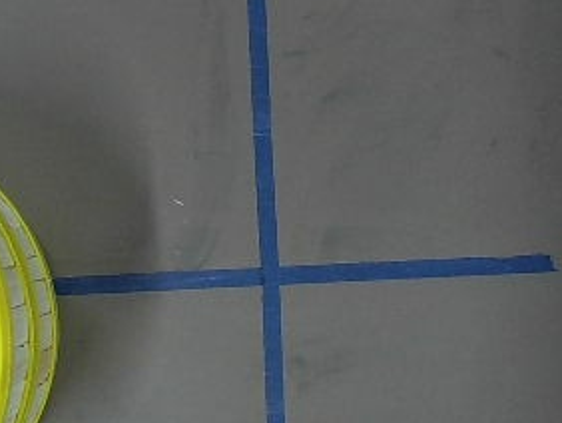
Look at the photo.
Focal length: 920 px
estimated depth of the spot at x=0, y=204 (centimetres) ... 45
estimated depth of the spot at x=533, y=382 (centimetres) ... 51
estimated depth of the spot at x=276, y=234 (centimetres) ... 50
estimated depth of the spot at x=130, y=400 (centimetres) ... 49
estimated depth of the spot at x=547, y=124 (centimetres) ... 51
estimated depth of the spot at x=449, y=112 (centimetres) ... 51
